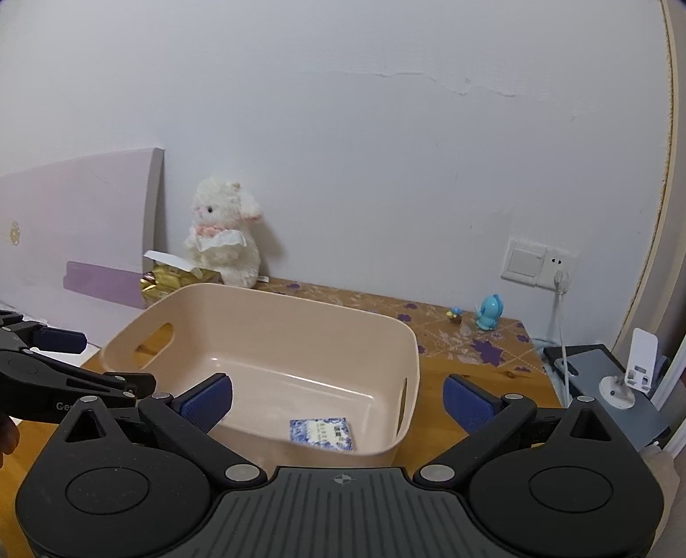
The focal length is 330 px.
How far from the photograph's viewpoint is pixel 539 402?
41.4 cm

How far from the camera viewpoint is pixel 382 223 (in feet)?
2.12

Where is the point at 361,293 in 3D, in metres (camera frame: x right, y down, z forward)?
(0.038, 0.030, 0.702)

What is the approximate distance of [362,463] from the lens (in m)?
0.20

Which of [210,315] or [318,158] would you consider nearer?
[210,315]

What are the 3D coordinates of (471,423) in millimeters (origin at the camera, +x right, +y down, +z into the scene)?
(47, 51, 105)

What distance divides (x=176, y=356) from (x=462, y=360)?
433 millimetres

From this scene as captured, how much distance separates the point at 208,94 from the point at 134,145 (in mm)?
247

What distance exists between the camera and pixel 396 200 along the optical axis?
62.4 cm

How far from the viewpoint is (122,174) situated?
2.097 feet

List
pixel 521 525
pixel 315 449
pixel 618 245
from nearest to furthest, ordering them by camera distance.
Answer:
1. pixel 521 525
2. pixel 315 449
3. pixel 618 245

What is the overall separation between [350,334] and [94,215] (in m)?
0.75

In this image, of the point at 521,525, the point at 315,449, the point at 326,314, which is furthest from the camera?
the point at 326,314

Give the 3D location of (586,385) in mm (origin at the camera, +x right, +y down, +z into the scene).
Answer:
(486, 201, 500)

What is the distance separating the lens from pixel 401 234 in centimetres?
64.8

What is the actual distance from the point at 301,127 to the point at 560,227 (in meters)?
0.56

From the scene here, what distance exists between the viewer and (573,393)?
49.9cm

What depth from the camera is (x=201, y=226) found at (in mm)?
593

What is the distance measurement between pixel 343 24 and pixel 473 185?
40.9 centimetres

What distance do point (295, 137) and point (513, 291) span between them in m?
0.55

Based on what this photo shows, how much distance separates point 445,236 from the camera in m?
0.63

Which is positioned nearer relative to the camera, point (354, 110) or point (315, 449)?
point (315, 449)

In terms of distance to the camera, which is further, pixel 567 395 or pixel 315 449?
pixel 567 395
